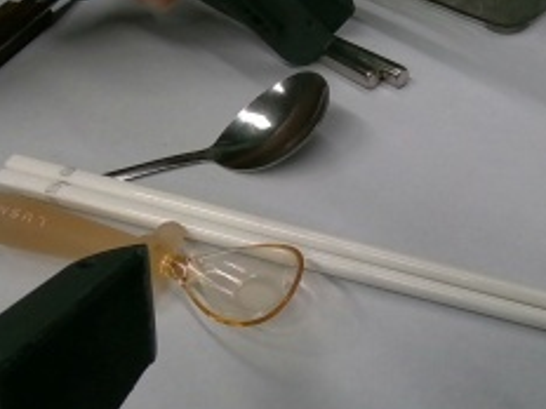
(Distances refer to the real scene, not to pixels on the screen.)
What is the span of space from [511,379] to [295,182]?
0.316 ft

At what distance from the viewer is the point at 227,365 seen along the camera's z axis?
14.4 cm

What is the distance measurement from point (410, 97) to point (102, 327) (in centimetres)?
15.7

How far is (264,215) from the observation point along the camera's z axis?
176 millimetres

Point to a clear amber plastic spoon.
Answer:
[224, 278]

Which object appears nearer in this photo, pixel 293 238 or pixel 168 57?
pixel 293 238

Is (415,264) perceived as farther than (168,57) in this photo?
No

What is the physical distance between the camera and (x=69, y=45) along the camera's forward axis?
28.5cm

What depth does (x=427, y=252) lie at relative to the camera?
0.494 ft

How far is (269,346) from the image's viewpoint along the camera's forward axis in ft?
0.474

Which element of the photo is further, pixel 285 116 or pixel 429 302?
pixel 285 116

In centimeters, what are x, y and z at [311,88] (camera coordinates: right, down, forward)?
(1.4, -4.1, 18.0)

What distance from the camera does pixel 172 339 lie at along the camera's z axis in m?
0.154

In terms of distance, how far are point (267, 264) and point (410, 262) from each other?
4.4 cm

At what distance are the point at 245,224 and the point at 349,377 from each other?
0.060m

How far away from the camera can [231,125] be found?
195mm

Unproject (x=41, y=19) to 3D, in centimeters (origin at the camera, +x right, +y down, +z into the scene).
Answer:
(-12.4, -10.0, 30.1)

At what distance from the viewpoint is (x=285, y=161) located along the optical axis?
191 mm
